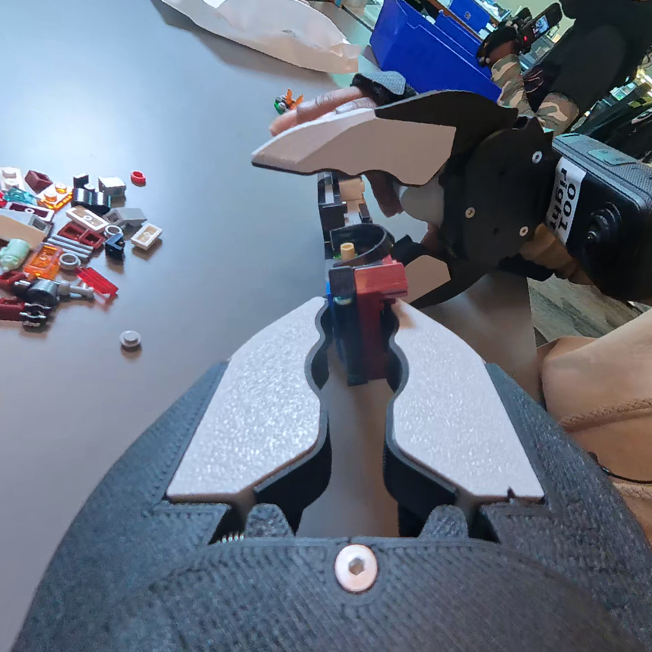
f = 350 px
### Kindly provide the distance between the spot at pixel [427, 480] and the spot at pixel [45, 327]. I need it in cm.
~16.2 cm

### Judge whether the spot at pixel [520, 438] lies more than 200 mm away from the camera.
no

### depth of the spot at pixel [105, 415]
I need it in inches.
It's 5.7 in away.

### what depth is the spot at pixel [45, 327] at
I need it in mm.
It's 155 mm away.

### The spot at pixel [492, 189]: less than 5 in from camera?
no

